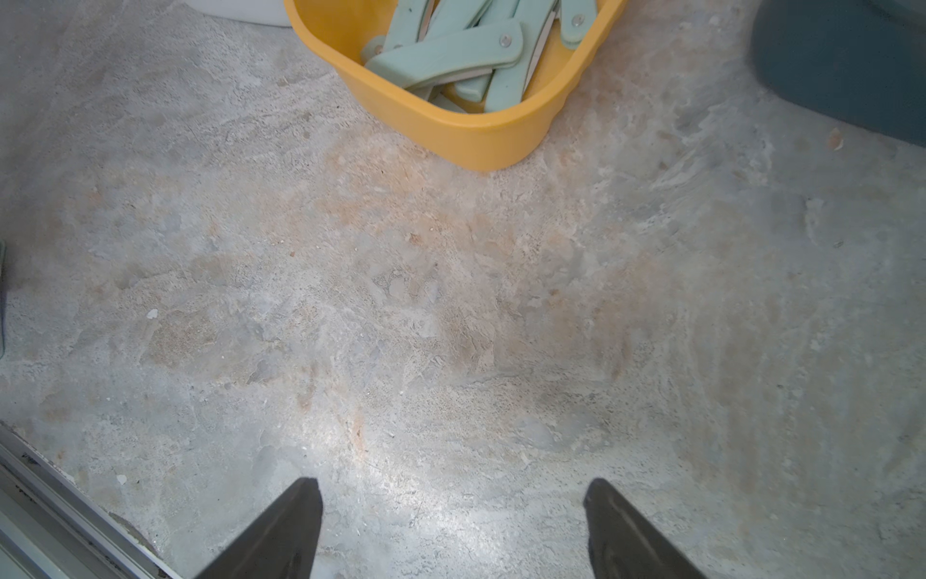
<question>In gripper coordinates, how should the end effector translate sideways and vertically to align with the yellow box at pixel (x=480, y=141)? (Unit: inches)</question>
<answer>Right by 0.5in, then up by 3.3in</answer>
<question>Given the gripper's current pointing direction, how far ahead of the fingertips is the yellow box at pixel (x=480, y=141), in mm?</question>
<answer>~117mm</answer>
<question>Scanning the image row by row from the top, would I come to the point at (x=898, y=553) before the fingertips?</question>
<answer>No</answer>
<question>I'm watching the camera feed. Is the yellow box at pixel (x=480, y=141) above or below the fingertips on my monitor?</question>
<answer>Above</answer>
